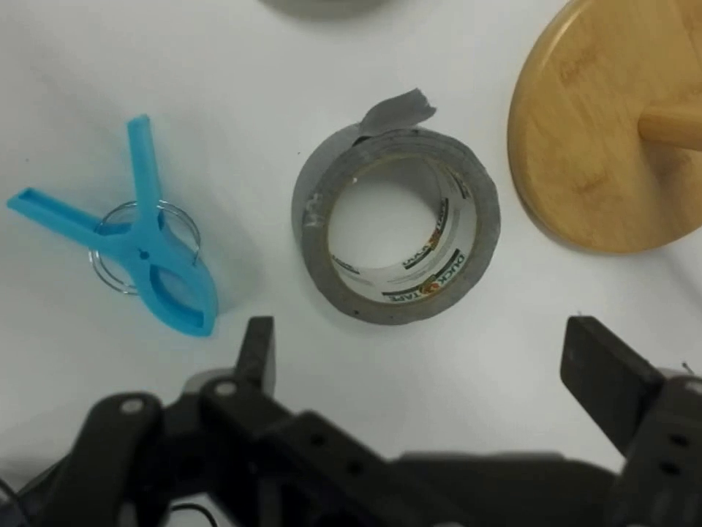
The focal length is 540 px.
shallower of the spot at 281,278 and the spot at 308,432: The spot at 308,432.
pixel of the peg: 154,253
